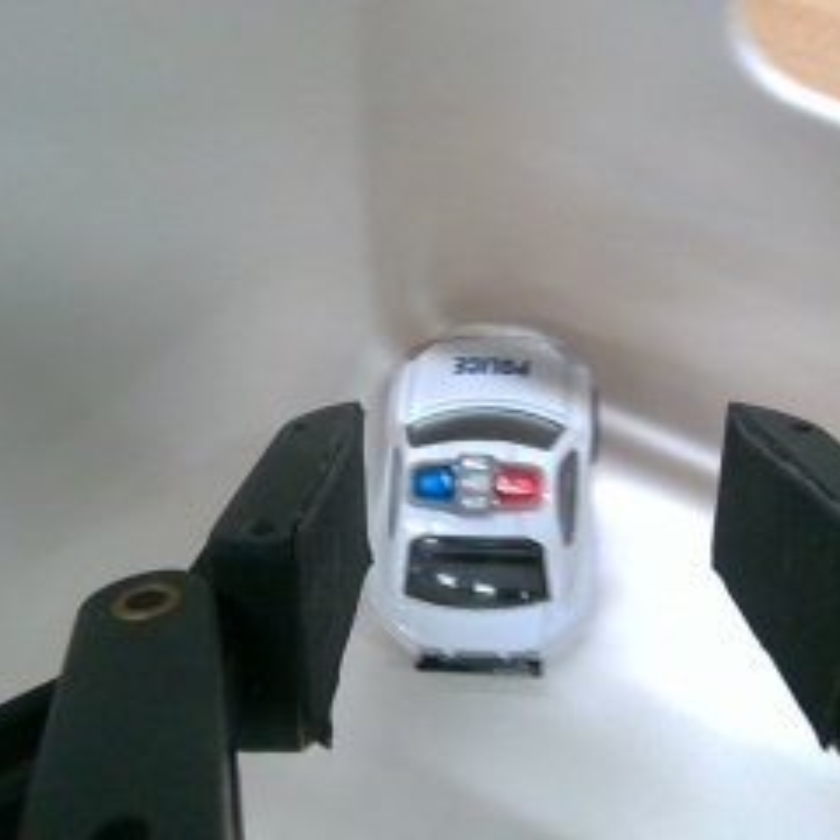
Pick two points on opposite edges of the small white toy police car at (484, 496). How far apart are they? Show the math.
Real size: about 6.2 cm
Endpoints: (476, 670), (493, 328)
Size in pixels = sqrt((493 - 476)^2 + (670 - 328)^2) = 342 px
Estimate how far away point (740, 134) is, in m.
0.091
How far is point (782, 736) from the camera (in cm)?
14.8
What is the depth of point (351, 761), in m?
0.151
